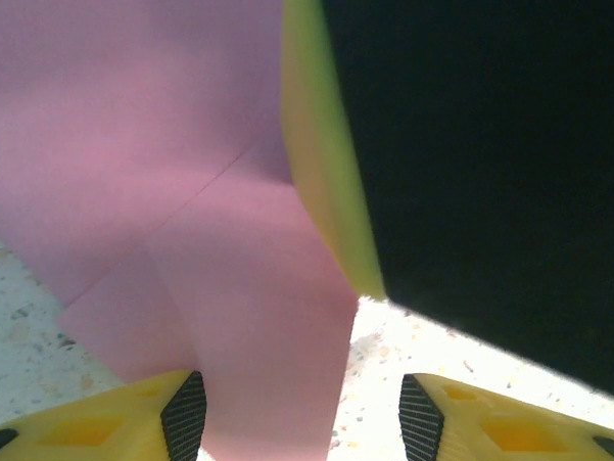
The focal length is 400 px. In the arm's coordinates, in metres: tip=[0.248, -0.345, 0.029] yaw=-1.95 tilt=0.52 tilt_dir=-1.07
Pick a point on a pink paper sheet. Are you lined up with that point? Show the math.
Pink paper sheet: at (128, 160)
Going straight down, the gripper lands at: (281, 364)
Offset right in the picture ≈ -0.038 m
Offset up in the picture ≈ 0.054 m
Picture right, in the arm's axes = (cos(yaw), sin(yaw)) = (cos(-1.95), sin(-1.95)) = (-0.370, -0.929)
Picture up, in the arm's axes = (-sin(yaw), cos(yaw)) = (0.929, -0.370)
Move = offset right · picture right + offset up · picture up = -0.038 · (-0.370, -0.929) + 0.054 · (0.929, -0.370) = (0.064, 0.015) m
New position = tip + move = (0.248, -0.345) + (0.064, 0.015) = (0.312, -0.330) m
Distance to move = √(0.064² + 0.015²) = 0.066 m
Lined up (within 0.02 m)? 0.066 ≥ 0.02, so no
